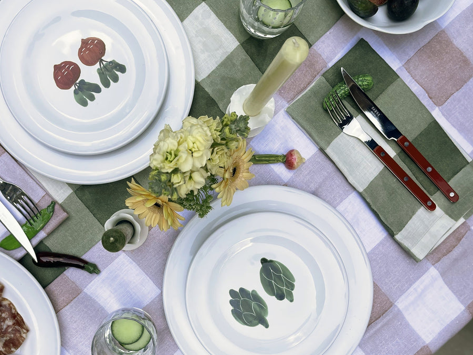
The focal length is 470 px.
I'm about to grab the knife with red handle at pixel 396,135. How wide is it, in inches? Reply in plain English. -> 0.7 in or so.
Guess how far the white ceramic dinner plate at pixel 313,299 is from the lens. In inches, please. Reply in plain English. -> Looks like 24.5 in.
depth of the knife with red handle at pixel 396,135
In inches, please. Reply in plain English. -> Its depth is about 25.7 in.
